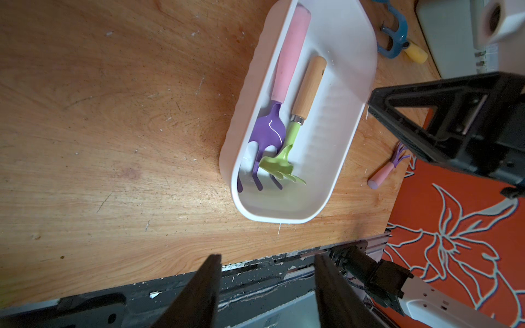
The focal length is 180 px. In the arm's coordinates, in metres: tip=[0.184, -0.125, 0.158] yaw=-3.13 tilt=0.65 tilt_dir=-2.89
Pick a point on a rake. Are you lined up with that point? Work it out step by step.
Rake: pixel (308, 88)
Where the gripper would land, going straight down: (188, 173)
Offset right in the image: about 0.160 m
Offset up in the image: about 0.083 m
Image right, in the arm's axes = (cos(yaw), sin(yaw)) = (cos(-3.13), sin(-3.13)) = (-1.000, -0.012)
Image up, in the arm's axes = (-sin(yaw), cos(yaw)) = (0.012, -1.000)
Move = offset right * image right + offset up * image up = 0.160 * (-1.000, -0.012) + 0.083 * (0.012, -1.000) = (-0.159, -0.085) m
Goal = tip + move = (0.184, -0.125) + (-0.159, -0.085) = (0.025, -0.210) m
Distance to move = sqrt((-0.159)^2 + (-0.085)^2) = 0.180 m
Lined up (within 0.02 m)? 0.180 >= 0.02, so no
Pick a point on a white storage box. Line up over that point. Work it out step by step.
White storage box: pixel (349, 113)
Where the gripper would land, going straight down: (188, 173)
Offset right in the image: about 0.212 m
Offset up in the image: about 0.051 m
Image right, in the arm's axes = (cos(yaw), sin(yaw)) = (cos(-3.13), sin(-3.13)) = (-1.000, -0.012)
Image up, in the arm's axes = (-sin(yaw), cos(yaw)) = (0.012, -1.000)
Move = offset right * image right + offset up * image up = 0.212 * (-1.000, -0.012) + 0.051 * (0.012, -1.000) = (-0.211, -0.054) m
Goal = tip + move = (0.184, -0.125) + (-0.211, -0.054) = (-0.027, -0.179) m
Distance to move = sqrt((-0.211)^2 + (-0.054)^2) = 0.218 m
Lined up before the move (within 0.02 m)? 0.218 >= 0.02, so no
